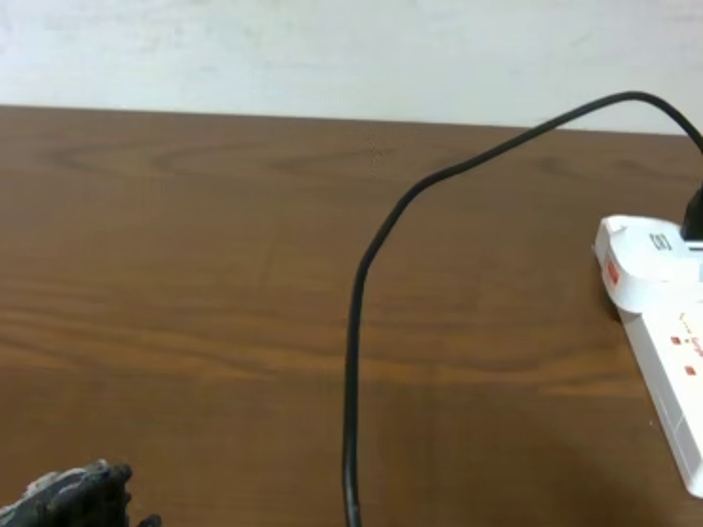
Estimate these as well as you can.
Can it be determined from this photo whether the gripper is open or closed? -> No, too little of the gripper is visible to determine that.
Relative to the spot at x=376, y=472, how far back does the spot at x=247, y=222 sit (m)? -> 0.182
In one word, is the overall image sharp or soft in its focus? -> Soft
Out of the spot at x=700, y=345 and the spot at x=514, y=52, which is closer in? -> spot at x=700, y=345
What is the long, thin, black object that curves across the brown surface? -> A cable
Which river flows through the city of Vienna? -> The Danube
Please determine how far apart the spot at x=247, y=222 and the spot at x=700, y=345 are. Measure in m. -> 0.307
